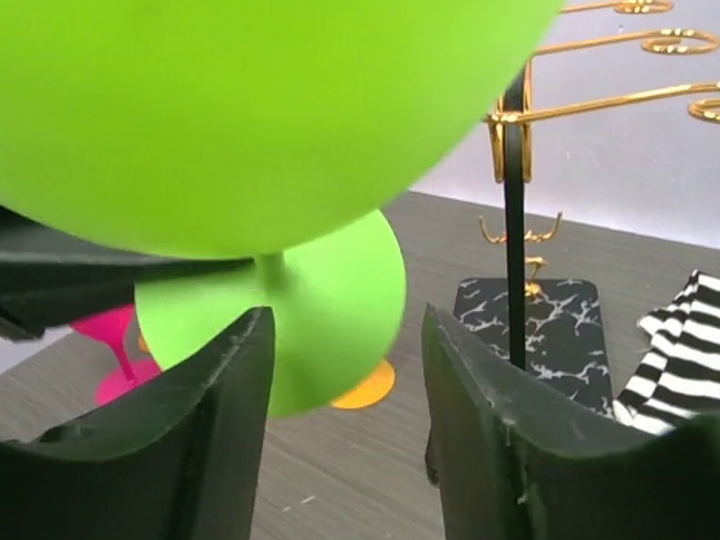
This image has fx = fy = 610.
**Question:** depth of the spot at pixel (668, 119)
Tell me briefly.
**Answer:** It's 672 mm away.

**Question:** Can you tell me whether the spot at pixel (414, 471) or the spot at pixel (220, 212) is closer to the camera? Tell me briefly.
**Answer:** Going with the spot at pixel (220, 212).

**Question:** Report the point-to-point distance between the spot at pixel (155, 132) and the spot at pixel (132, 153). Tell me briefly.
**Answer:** About 5 mm, straight-line.

